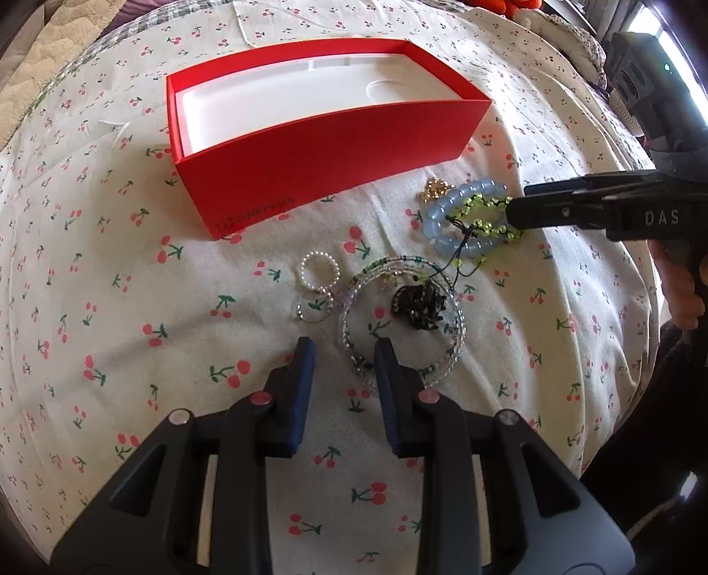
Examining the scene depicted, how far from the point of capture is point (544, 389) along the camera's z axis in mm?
120

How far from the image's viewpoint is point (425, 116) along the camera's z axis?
0.119 meters

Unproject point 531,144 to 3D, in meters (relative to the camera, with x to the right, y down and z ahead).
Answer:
(0.199, -0.141, 0.210)

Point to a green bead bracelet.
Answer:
(484, 220)

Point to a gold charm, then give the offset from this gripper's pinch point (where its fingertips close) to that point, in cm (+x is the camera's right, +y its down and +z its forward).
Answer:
[436, 189], offset (6.1, -9.3, 3.3)

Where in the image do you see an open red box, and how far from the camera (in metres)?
[319, 145], 0.109 metres

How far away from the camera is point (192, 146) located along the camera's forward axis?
10.0 cm

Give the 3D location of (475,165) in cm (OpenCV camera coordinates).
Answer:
(10.0, -8.6, 17.7)

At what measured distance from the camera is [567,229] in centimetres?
17.1

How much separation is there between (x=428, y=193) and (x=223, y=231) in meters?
0.124

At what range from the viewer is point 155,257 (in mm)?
112

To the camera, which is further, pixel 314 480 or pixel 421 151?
pixel 421 151

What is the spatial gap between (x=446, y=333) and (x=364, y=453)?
0.230ft

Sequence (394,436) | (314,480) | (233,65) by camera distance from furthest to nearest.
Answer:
(233,65) → (314,480) → (394,436)

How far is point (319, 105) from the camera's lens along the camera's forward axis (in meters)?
0.128

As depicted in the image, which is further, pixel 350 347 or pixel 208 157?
pixel 350 347

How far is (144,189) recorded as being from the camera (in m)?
0.123

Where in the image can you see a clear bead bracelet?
(458, 319)

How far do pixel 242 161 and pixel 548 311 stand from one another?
183 millimetres

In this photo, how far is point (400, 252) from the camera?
143 millimetres

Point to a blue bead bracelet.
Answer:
(442, 212)

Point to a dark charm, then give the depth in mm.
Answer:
[418,305], 128 mm

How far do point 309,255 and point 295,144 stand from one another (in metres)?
0.054
